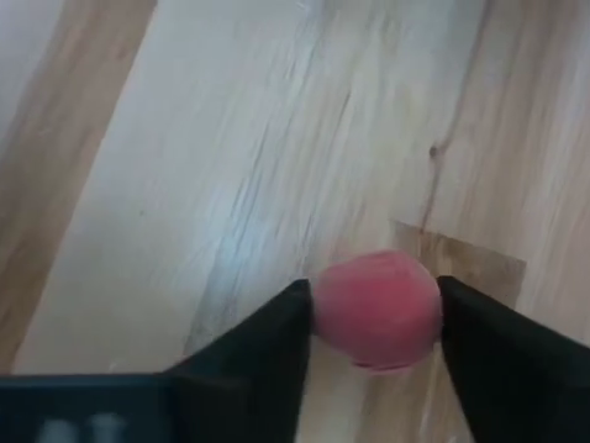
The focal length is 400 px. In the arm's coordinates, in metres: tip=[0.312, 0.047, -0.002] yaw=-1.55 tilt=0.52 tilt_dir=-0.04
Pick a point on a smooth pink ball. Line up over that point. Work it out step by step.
Smooth pink ball: pixel (375, 294)
Going straight down, the gripper lands at: (371, 295)
Gap right in the picture ≈ -0.001 m
Gap up in the picture ≈ 0.000 m
Picture right, in the arm's axes = (cos(yaw), sin(yaw)) = (cos(-1.55), sin(-1.55)) = (0.021, -1.000)
Picture up, in the arm's axes = (-sin(yaw), cos(yaw)) = (1.000, 0.021)
Move = gap right × picture right + gap up × picture up = -0.001 × (0.021, -1.000) + 0.000 × (1.000, 0.021) = (0.000, 0.001) m
Goal = tip + move = (0.312, 0.047) + (0.000, 0.001) = (0.312, 0.048) m
Distance to move = √(0.000² + 0.001²) = 0.001 m
Lined up before moving (within 0.02 m)? 0.001 < 0.02, so yes
